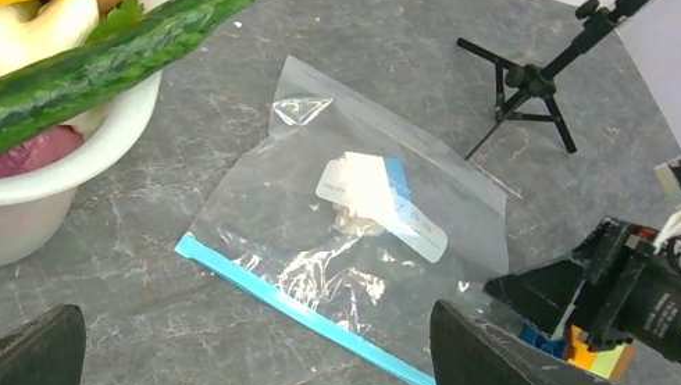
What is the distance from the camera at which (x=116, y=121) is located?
29.2 cm

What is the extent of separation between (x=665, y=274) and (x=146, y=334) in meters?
0.37

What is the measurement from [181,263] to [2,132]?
0.673 ft

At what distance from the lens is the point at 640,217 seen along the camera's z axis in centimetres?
75.1

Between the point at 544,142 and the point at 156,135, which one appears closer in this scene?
the point at 156,135

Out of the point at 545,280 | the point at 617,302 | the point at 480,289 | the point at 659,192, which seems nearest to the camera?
the point at 617,302

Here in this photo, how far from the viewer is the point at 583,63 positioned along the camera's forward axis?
0.87 metres

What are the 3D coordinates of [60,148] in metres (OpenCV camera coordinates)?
(-0.146, -0.024, 0.299)

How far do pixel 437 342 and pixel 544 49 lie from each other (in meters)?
0.77

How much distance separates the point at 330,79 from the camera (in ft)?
2.00

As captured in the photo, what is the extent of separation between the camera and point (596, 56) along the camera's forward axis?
0.90 metres

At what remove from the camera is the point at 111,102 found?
307mm

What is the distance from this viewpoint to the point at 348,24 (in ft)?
2.19

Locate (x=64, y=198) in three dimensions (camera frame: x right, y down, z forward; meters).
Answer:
(-0.160, 0.003, 0.331)

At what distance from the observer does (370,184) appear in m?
0.52

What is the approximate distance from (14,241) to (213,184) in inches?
7.04

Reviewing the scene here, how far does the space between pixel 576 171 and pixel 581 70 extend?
0.19 metres

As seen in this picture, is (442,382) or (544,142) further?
(544,142)

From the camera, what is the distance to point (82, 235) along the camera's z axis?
404 mm

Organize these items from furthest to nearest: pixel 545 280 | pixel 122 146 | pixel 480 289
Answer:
pixel 480 289 → pixel 545 280 → pixel 122 146

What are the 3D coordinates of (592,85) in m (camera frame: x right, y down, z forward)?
(0.329, -0.139, 0.856)

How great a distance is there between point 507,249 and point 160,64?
419mm

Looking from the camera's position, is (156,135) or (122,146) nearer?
(122,146)
